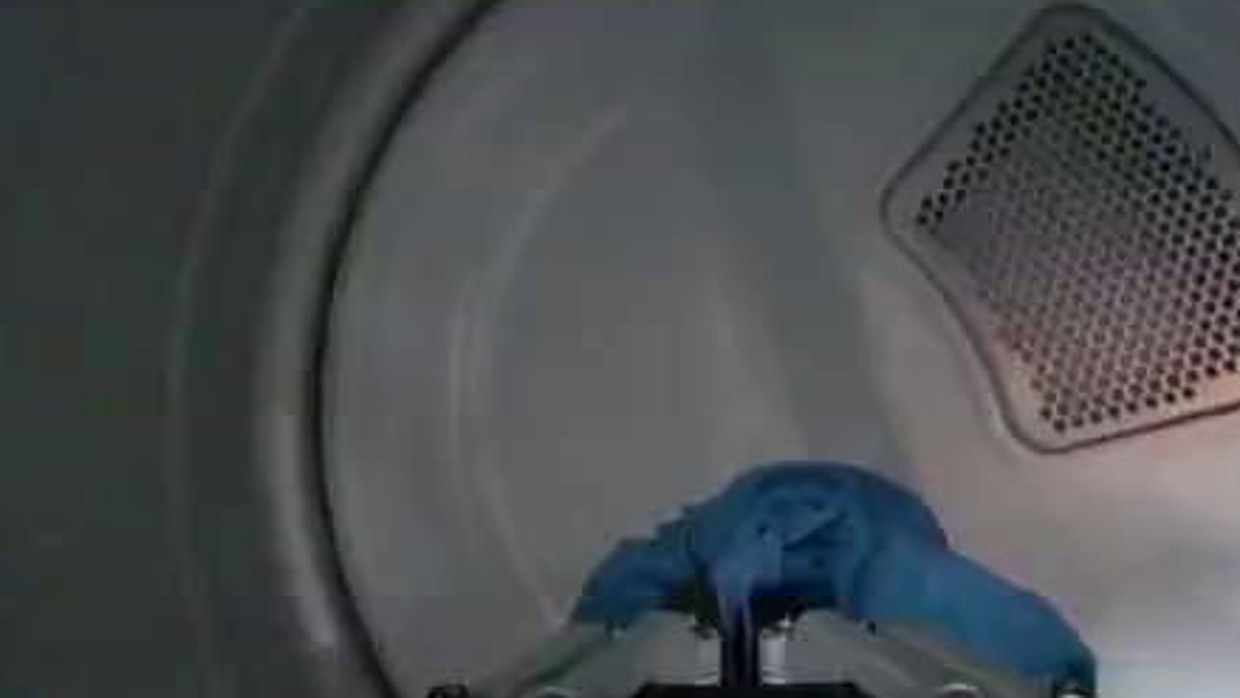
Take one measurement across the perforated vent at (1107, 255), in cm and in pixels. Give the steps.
Actual size ≈ 21.3 cm
Endpoints: (990, 73), (1208, 413)
Size in the image = √((1208 − 990)² + (413 − 73)²) = 404 px
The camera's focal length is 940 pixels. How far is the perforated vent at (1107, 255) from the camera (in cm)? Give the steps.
Depth = focal length × actual size / size in the image = 940 × 21.3 / 404 = 49.6 cm
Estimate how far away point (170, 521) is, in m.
0.445
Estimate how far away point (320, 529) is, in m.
0.529
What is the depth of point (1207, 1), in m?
0.468
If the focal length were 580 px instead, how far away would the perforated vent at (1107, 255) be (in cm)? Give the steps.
Depth = focal length × actual size / size in the image = 580 × 21.3 / 404 = 30.6 cm
